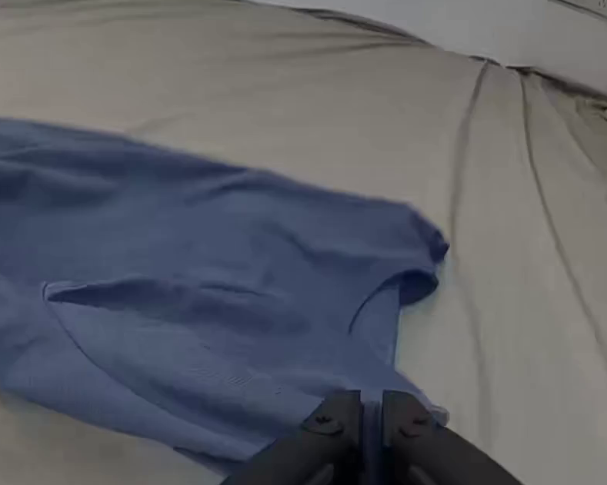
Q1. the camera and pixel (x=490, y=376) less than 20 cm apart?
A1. No.

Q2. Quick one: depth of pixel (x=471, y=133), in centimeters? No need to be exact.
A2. 65

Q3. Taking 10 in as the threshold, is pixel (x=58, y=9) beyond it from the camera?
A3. Yes.

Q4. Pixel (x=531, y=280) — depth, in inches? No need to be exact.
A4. 17

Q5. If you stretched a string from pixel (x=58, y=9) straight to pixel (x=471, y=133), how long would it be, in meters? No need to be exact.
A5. 1.05

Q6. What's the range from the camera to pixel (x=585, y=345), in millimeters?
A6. 360

